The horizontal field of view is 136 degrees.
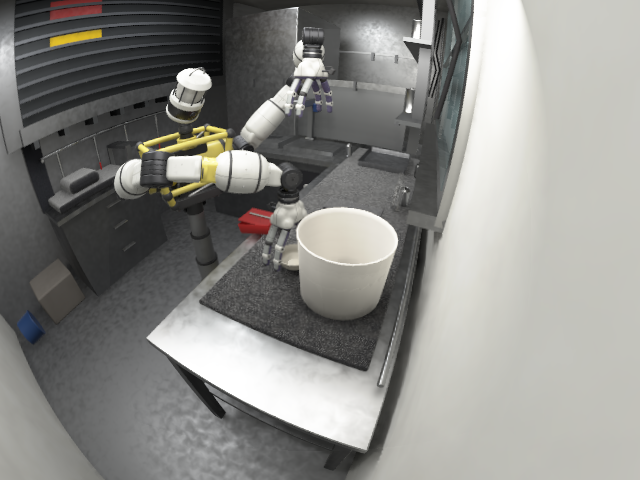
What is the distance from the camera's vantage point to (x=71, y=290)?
1.740m

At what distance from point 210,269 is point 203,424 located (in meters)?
1.010

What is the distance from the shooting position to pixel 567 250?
161 mm

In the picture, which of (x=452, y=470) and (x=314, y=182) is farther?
(x=314, y=182)

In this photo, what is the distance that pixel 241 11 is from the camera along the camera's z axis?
10.388 ft

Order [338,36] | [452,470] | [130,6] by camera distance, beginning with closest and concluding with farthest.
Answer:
[452,470], [130,6], [338,36]

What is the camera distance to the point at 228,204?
3.158 metres

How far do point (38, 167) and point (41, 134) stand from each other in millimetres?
375

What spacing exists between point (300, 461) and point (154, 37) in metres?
3.930

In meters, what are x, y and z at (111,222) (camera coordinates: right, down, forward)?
(-1.936, -0.162, 1.974)

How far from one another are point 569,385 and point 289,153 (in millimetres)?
2617

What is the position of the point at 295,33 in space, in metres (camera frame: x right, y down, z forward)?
(-0.256, -2.158, 2.229)

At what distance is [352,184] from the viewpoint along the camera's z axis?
76.03 inches

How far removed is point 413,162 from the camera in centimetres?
249.6

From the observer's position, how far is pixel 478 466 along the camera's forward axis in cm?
16.3

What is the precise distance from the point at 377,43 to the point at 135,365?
16.599 feet

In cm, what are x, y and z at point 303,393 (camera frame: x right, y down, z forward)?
(-5.0, 46.4, 72.2)

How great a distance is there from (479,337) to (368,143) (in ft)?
8.818

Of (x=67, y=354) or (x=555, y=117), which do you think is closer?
(x=555, y=117)

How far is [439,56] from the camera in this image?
10.508 feet

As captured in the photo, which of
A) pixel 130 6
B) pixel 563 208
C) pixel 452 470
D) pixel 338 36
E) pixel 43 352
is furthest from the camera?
pixel 338 36

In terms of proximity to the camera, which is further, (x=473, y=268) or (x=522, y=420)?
(x=473, y=268)

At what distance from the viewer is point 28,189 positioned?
1.413 meters
